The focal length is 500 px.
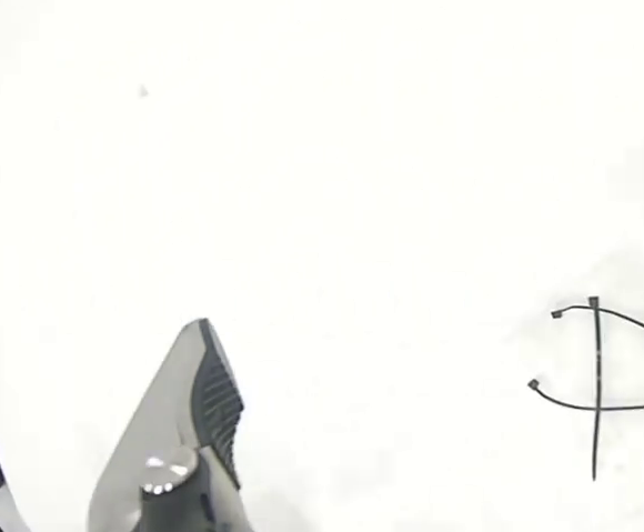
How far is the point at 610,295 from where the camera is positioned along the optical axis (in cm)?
20.2

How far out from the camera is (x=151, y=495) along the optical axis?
85 mm

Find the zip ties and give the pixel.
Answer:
(596, 405)

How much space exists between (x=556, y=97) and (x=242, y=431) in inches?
13.30

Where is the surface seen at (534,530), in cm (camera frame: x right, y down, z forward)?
(11.9, 15.0, 25.2)

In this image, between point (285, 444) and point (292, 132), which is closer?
point (292, 132)

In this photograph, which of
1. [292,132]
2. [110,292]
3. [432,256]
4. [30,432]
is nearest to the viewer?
[432,256]

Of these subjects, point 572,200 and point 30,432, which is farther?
point 30,432

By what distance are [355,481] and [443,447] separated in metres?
0.09

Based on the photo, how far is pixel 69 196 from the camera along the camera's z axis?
0.51m

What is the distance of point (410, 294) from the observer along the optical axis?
0.28 meters

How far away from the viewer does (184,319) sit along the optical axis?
0.43 m

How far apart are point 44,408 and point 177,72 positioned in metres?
0.44

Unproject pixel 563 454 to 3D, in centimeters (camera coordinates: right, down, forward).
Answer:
(12.5, 9.9, 23.1)

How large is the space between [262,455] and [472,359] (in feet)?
0.71

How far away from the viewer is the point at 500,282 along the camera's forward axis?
0.24 meters

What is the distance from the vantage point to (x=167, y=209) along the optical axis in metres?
0.42

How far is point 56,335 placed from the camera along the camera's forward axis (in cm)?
58.8
